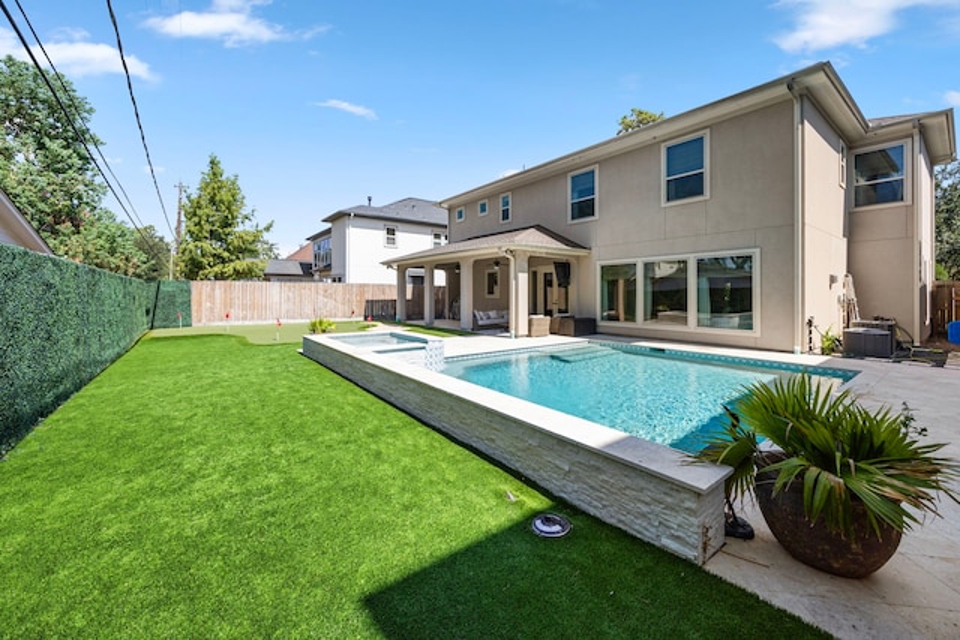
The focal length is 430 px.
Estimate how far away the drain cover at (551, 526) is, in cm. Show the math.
Edge pixels: (530, 523), (571, 528)
True size: about 31.0 cm
Size in pixels = sqrt((571 - 530)^2 + (528 - 523)^2) = 41 px
Depth = focal length * true size / size in pixels = 430 * 31.0 / 41 = 325.1 cm
